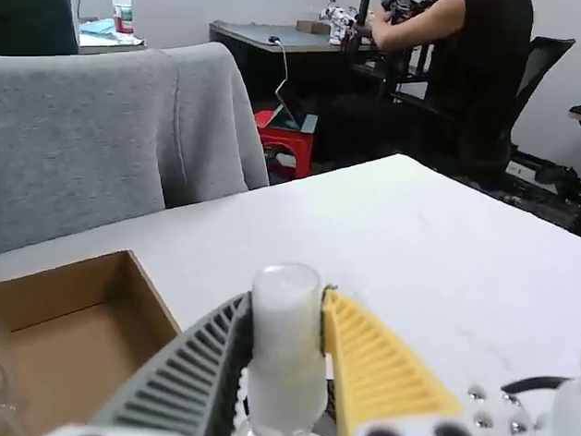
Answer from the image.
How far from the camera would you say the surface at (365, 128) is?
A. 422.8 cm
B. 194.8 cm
B
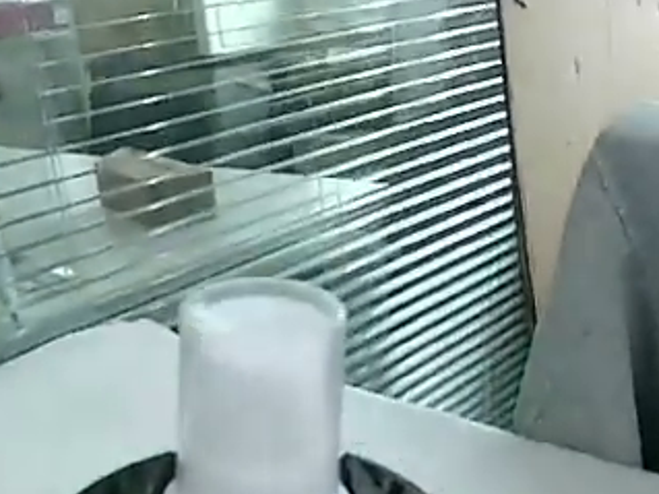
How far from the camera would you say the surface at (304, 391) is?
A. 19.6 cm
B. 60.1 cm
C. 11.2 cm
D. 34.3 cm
C
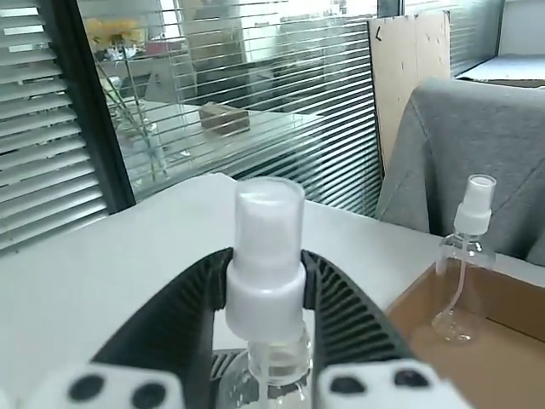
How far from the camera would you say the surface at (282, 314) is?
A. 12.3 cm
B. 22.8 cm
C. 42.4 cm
A
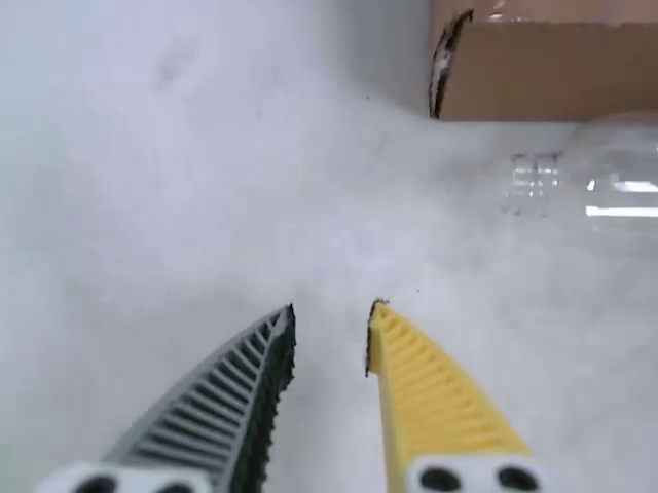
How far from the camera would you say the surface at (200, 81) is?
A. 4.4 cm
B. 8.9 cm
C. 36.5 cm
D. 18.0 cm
D
